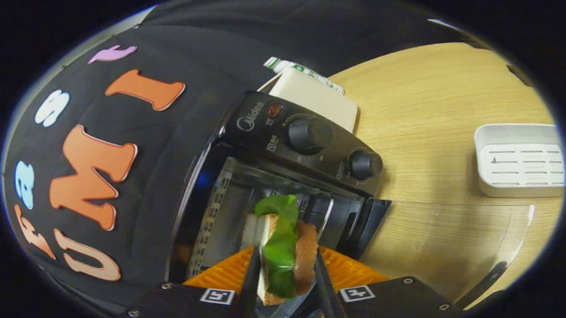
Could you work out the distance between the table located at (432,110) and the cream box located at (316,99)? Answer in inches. ~6.9 inches
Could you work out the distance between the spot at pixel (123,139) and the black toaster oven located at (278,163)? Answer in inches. ~20.8 inches
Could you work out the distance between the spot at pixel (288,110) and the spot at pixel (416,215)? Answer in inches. ~6.6 inches
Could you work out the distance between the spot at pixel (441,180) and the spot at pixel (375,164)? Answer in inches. ~3.0 inches
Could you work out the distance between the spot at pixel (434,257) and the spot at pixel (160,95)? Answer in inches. ~27.7 inches
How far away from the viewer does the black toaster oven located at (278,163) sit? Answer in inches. Looks like 6.1 inches.
